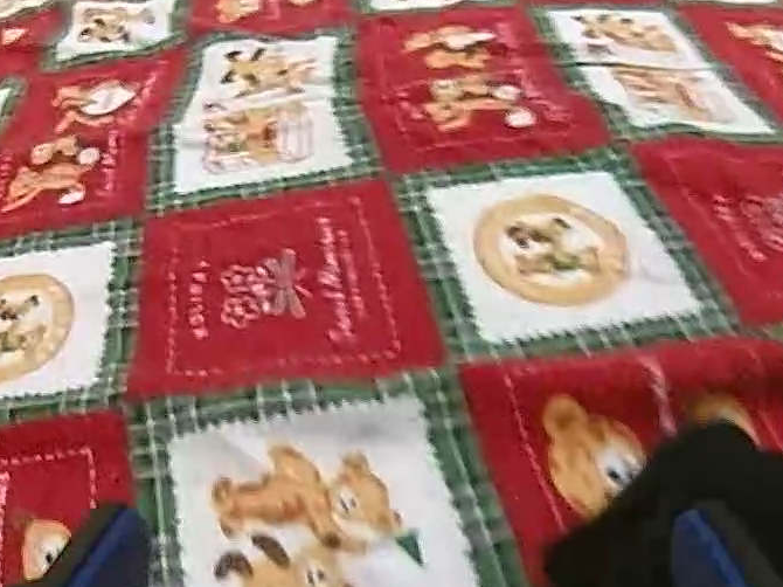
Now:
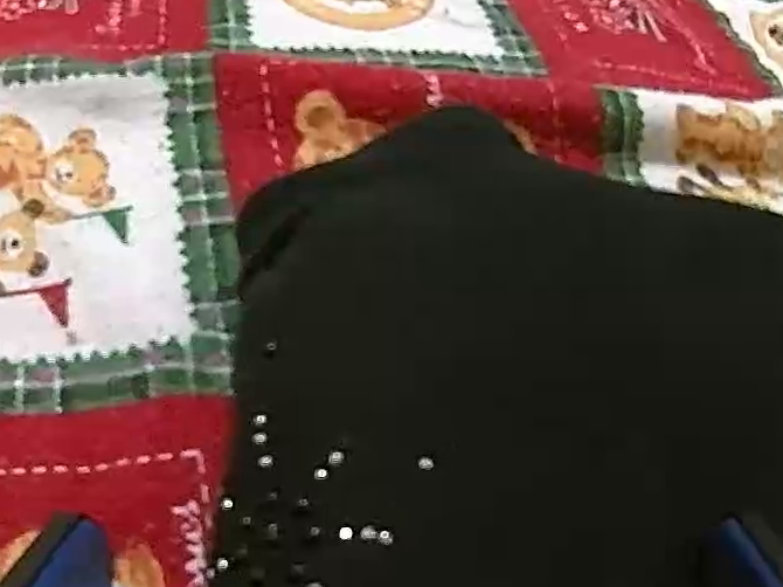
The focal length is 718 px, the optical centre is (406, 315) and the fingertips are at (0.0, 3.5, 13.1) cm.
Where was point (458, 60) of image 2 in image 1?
[665, 325]
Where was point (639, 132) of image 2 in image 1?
out of view
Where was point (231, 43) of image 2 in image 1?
[464, 344]
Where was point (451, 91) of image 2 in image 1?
[671, 374]
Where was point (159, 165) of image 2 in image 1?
[433, 485]
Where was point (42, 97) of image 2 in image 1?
[308, 427]
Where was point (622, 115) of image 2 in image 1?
out of view
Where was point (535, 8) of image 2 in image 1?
[715, 243]
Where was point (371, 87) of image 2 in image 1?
[604, 383]
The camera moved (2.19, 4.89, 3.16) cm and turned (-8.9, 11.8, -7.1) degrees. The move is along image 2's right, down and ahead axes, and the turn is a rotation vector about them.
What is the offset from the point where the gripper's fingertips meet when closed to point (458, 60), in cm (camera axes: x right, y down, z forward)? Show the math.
Match in image 1: (665, 325)
Lens distortion: too large to triangulate
Depth by eye ~ 19.6 cm
Right of the camera ~ 1.5 cm
Down from the camera ~ -7.3 cm
Offset = (right, down, depth) - fingertips = (1.5, -7.3, 19.6) - (0.0, 3.5, 13.1) = (1.5, -10.8, 6.5) cm
Would closing now pinch that exact spot? no
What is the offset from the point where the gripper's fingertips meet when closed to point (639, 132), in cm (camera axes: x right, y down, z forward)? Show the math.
Match in image 1: out of view, so can't triangulate
Depth by eye ~ 18.1 cm
Right of the camera ~ 6.3 cm
Down from the camera ~ -4.9 cm
Offset = (right, down, depth) - fingertips = (6.3, -4.9, 18.1) - (0.0, 3.5, 13.1) = (6.3, -8.4, 5.0) cm
Would closing now pinch that exact spot? no
